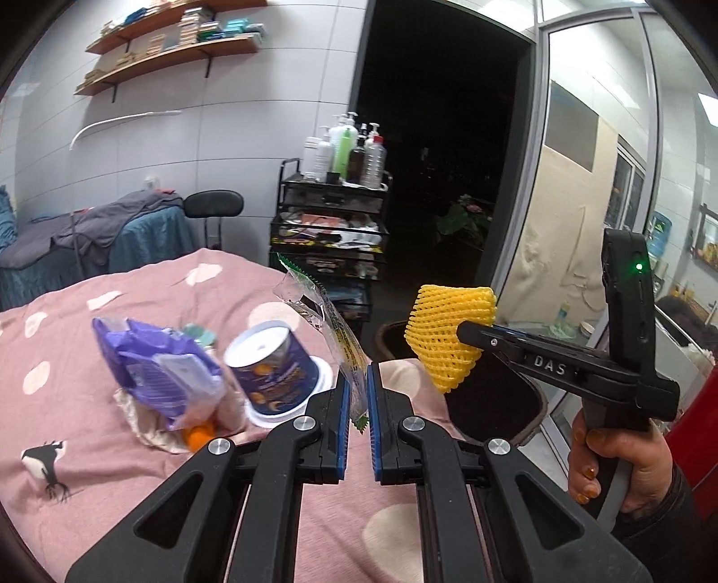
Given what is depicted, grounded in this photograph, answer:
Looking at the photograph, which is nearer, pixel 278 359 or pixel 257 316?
pixel 278 359

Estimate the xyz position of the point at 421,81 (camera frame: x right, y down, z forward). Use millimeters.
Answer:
(552, -1993, 1874)

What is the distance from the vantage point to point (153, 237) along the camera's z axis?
818mm

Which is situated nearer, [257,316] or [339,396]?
[339,396]

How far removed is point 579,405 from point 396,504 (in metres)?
1.249

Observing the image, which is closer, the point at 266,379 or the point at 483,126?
the point at 266,379

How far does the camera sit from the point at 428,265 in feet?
9.340

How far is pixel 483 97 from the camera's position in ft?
6.130

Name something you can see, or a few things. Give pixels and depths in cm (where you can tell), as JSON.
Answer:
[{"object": "orange scrap", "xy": [198, 437], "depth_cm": 17.5}, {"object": "purple cup", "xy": [274, 363], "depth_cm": 19.9}, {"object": "clear wrapper", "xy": [319, 323]}, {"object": "crumpled purple pack", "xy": [157, 363], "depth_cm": 15.2}, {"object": "net", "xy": [449, 337]}]

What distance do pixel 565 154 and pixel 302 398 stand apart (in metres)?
1.940

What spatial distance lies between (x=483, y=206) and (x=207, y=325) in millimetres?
2507

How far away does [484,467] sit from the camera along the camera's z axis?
0.202ft

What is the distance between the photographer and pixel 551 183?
1.262 m

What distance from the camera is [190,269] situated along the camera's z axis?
40.3cm

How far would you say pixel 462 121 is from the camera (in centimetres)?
211.2

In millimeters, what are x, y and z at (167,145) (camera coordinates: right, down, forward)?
(-1006, -810, 1002)

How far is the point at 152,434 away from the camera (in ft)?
0.591

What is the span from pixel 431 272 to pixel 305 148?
1997 mm
